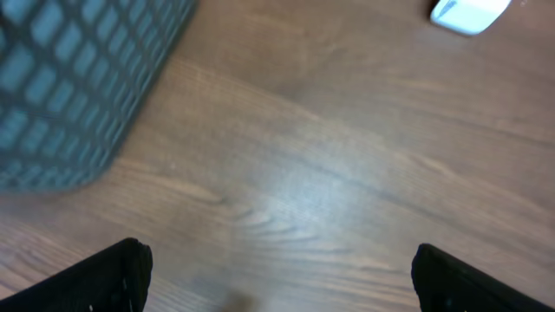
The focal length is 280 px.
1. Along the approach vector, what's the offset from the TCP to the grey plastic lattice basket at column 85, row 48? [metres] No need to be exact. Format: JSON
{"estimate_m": 0.16}
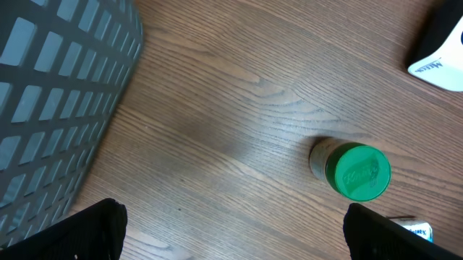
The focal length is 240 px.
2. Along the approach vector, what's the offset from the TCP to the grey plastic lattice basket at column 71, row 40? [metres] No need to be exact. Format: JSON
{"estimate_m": 0.10}
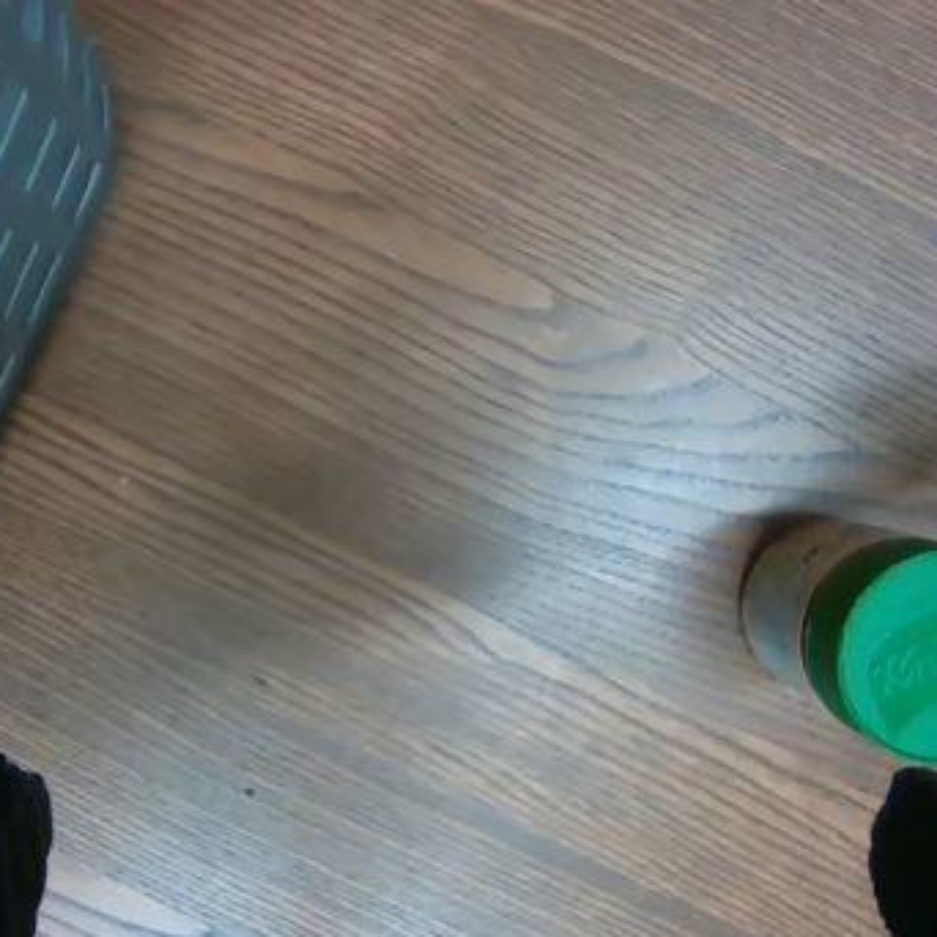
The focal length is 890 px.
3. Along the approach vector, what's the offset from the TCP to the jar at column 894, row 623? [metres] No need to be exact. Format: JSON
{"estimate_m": 0.15}
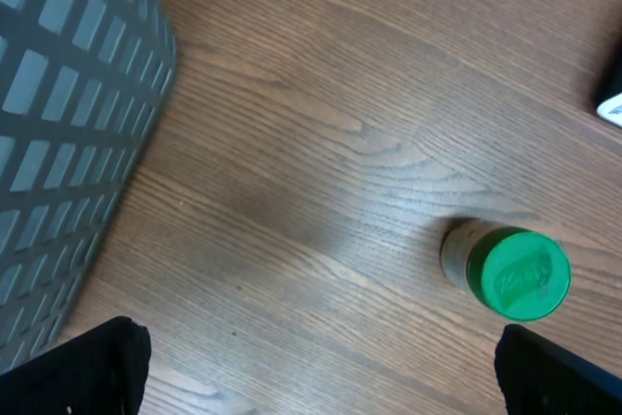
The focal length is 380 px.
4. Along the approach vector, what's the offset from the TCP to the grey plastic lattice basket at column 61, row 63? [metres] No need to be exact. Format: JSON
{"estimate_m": 0.11}
